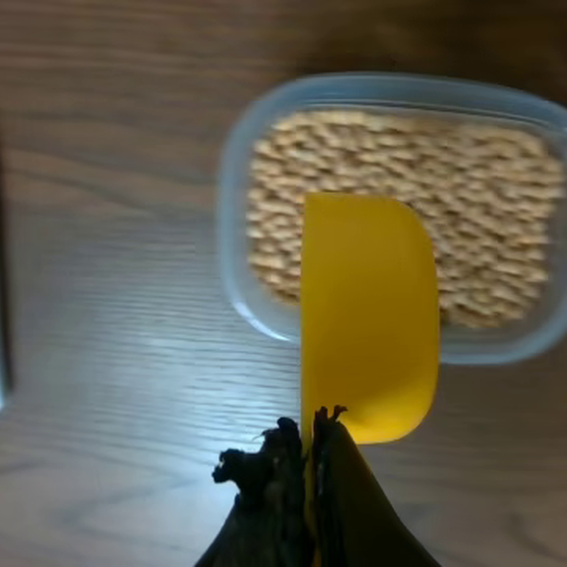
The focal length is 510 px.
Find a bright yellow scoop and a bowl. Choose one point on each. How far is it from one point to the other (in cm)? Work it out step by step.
Bright yellow scoop: pixel (367, 285), depth ≈ 11.6 cm
Bowl: pixel (399, 93), depth ≈ 20.6 cm
Gap in the image plane ≈ 8.1 cm
Depth gap = 20.6 - 11.6 = 9.0 cm
Straight-line distance = √(gap in the image plane² + depth gap²) = √(8.1² + 9.0²) = 12.1 cm
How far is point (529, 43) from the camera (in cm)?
25.6
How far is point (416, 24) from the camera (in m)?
0.258
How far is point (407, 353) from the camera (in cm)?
11.4
